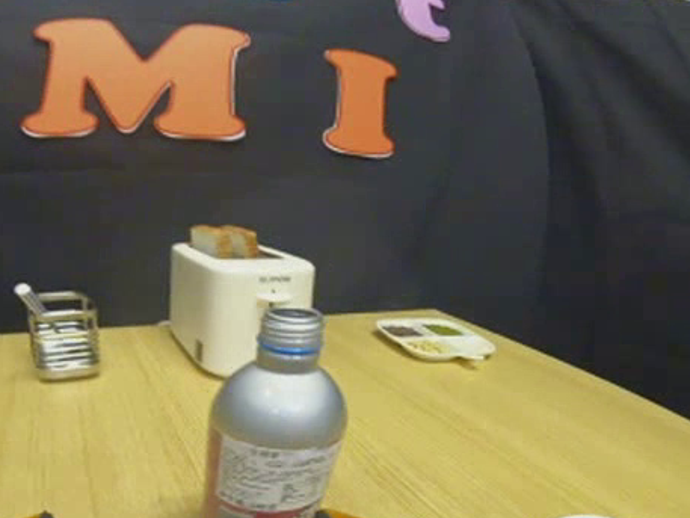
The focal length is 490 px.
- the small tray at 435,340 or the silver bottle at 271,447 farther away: The small tray
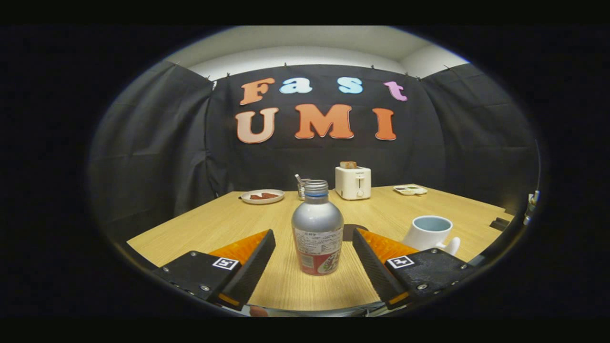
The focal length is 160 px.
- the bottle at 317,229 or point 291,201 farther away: Point 291,201
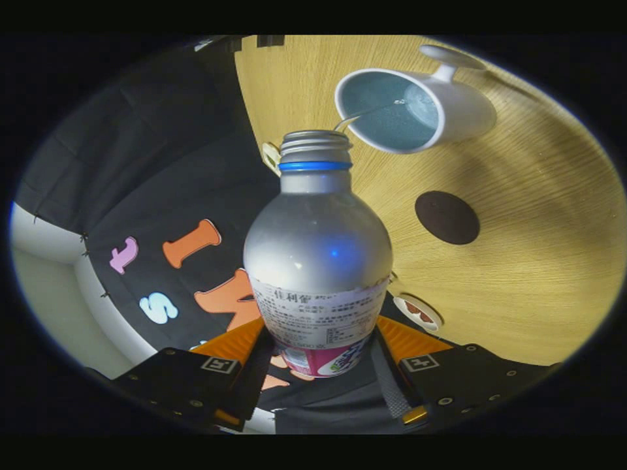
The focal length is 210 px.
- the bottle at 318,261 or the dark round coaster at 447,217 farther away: The dark round coaster
